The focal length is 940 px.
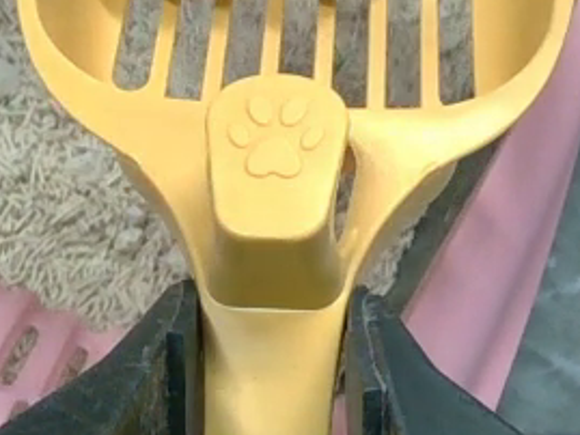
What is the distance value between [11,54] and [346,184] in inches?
7.43

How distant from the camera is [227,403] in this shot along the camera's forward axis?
0.13 meters

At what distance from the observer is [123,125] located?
0.15m

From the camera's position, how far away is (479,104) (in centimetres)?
15.3

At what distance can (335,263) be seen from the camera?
13.1 cm

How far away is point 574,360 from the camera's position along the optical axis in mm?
325

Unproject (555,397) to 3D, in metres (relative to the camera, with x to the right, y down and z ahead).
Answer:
(0.091, 0.061, 0.318)

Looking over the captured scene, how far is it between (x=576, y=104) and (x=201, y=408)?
0.481 ft

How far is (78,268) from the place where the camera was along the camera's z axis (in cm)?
28.2

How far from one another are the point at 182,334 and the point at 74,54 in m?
0.07

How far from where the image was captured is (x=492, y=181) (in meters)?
0.23

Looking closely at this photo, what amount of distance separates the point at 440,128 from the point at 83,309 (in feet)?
0.51

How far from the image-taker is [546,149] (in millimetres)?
233

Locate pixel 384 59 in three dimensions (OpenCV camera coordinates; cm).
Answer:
(1.9, -3.2, 18.7)

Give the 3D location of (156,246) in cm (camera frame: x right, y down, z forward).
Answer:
(-4.1, 0.9, 29.1)

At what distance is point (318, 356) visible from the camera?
0.13m
